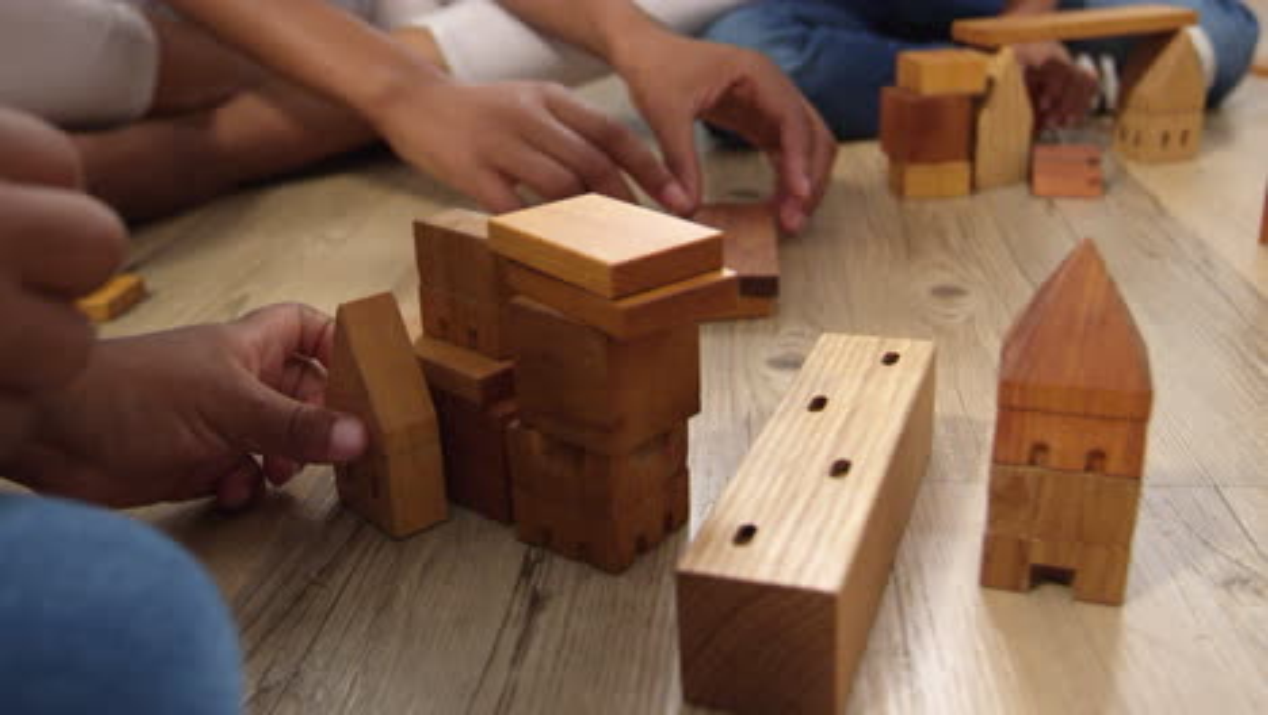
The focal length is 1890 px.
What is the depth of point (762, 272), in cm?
79.5
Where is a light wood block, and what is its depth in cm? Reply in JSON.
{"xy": [386, 418], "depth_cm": 61.1}
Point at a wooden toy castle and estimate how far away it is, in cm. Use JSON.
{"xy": [1068, 437], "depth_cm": 54.4}
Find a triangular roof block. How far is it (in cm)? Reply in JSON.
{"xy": [1076, 348], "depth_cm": 53.5}
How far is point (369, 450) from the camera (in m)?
0.619
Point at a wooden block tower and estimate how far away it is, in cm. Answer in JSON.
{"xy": [605, 369], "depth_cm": 55.9}
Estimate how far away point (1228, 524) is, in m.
0.605
